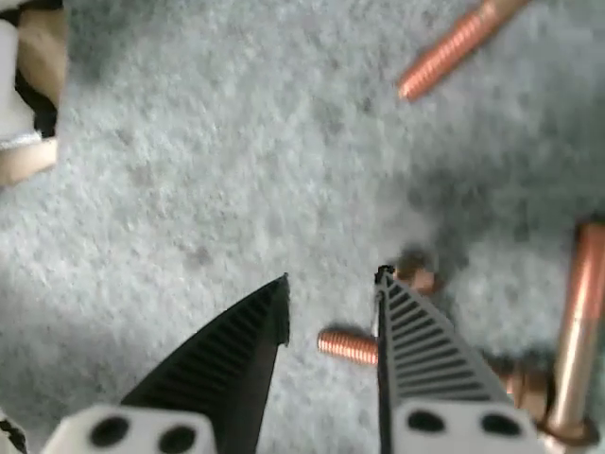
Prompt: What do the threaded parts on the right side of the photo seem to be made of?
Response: Copper-coloured metal

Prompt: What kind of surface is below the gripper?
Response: It is a mottled grey surface that looks a bit like felt or carpet.

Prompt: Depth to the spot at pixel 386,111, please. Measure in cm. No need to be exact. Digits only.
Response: 13

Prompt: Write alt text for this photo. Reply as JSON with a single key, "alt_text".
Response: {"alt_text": "Two black ridged gripper fingers over a mottled grey surface with several copper-coloured bolts"}

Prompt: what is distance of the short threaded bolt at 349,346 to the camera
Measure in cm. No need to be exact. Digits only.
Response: 15

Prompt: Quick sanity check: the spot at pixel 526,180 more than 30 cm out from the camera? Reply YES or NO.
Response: NO

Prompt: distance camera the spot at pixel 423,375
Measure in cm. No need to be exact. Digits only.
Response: 9

